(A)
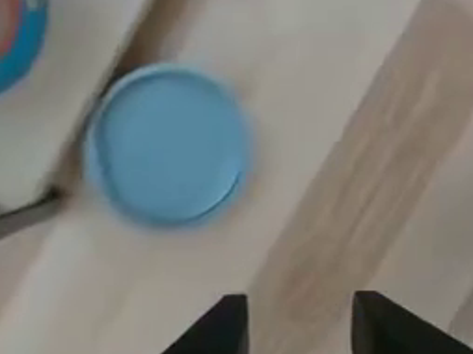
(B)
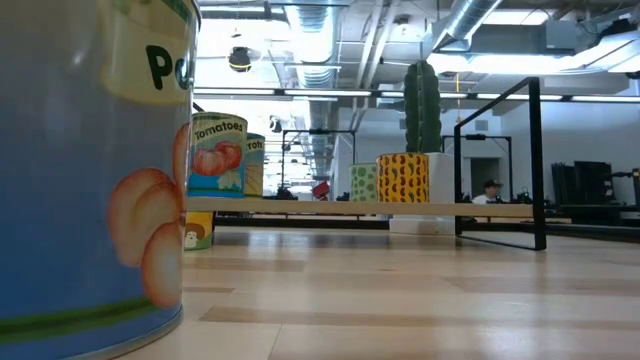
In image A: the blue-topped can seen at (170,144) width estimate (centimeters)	6.6
